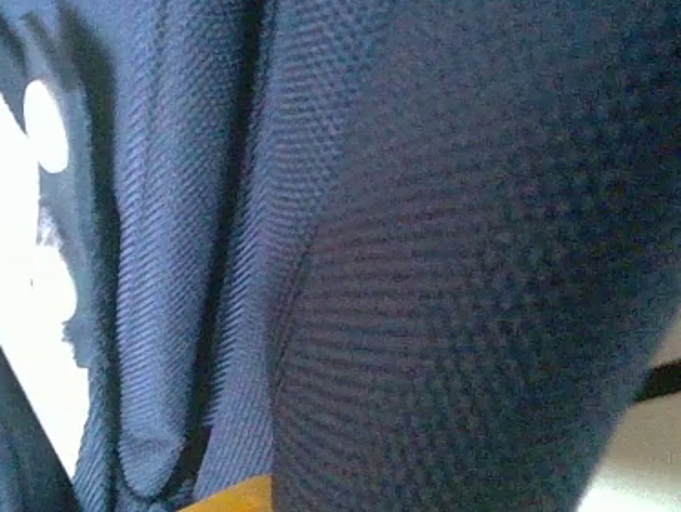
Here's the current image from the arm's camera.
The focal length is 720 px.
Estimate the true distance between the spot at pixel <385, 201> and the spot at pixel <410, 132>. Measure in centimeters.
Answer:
My estimate is 0.6 cm.
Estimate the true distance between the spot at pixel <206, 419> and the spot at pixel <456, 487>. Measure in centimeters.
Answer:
My estimate is 8.1 cm.
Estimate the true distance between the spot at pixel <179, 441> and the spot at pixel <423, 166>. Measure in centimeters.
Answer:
My estimate is 8.7 cm.
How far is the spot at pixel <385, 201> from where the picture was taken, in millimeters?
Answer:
It's roughly 63 mm from the lens.
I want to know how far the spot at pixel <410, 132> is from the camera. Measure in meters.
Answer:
I'd say 0.062 m.
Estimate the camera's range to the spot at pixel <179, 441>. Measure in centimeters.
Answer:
12.7 cm, roughly.
